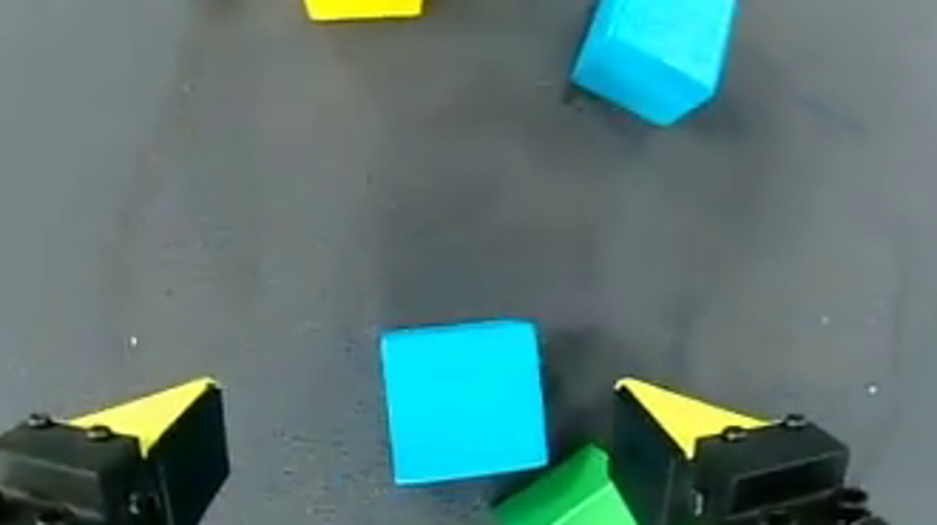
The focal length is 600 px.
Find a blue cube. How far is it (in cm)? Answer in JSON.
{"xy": [467, 404], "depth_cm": 10.8}
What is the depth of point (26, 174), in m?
0.141
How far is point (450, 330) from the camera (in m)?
0.112
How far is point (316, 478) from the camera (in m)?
0.130
